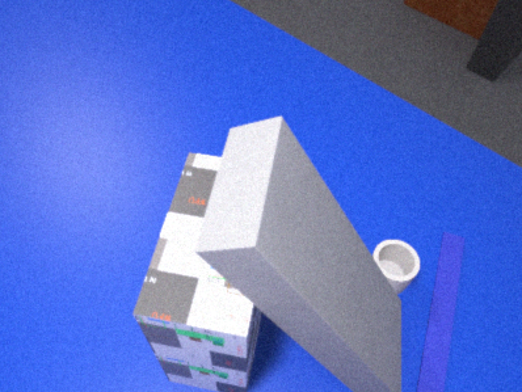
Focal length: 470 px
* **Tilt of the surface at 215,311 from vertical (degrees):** 90°
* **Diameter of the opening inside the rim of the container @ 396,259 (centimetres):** 3.3 cm
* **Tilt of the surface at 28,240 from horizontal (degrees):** 0°
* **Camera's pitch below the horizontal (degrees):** 56°
